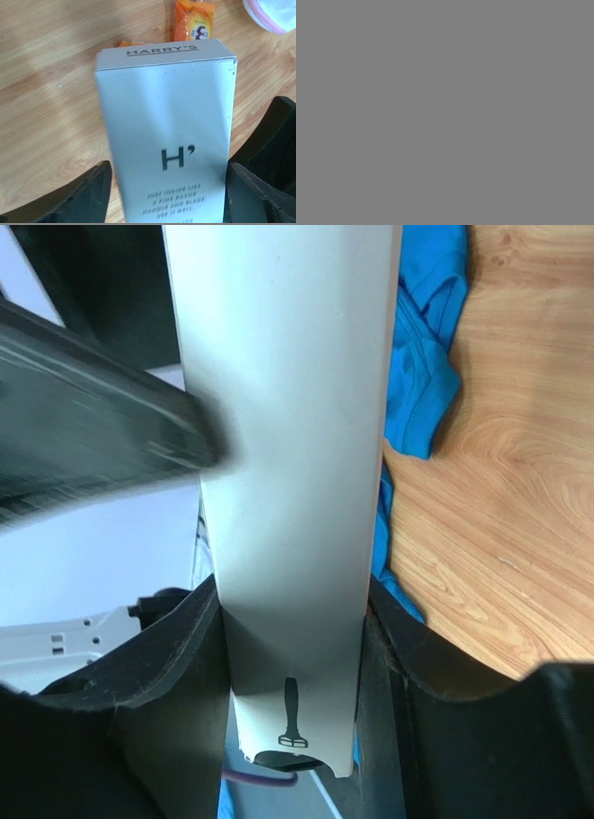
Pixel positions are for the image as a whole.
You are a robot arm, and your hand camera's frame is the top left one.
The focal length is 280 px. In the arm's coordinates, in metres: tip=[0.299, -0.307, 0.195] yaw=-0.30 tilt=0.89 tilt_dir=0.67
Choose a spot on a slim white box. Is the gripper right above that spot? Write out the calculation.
Slim white box: at (166, 104)
Spot straight below the gripper: (169, 168)
Offset right in the image ≈ -0.016 m
Offset up in the image ≈ 0.036 m
Image right, in the arm's axes = (cos(yaw), sin(yaw)) = (cos(-0.30), sin(-0.30)) = (0.955, -0.296)
Image up, in the arm's axes = (-sin(yaw), cos(yaw)) = (0.296, 0.955)
Move = offset right · image right + offset up · image up = -0.016 · (0.955, -0.296) + 0.036 · (0.296, 0.955) = (-0.005, 0.039) m
Target = tip + move = (0.299, -0.307) + (-0.005, 0.039) = (0.294, -0.268) m
Length of the move = √((-0.005)² + 0.039²) = 0.039 m
Lined up (within 0.02 m)? 0.039 ≥ 0.02, so no
